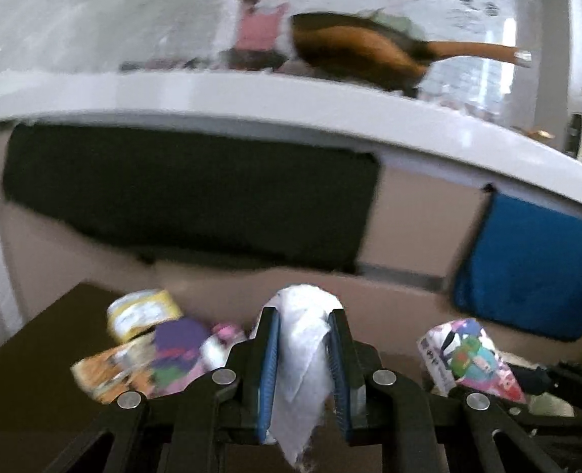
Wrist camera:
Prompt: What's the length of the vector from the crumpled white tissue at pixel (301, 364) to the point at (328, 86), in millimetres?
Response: 291

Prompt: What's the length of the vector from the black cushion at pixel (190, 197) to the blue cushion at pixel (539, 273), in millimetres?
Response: 507

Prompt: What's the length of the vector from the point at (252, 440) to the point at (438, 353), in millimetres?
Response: 157

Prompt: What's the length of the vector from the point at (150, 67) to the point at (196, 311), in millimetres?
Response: 862

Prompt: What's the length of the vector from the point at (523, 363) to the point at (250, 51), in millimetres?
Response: 1027

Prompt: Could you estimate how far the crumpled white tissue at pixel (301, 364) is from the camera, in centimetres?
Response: 9.7

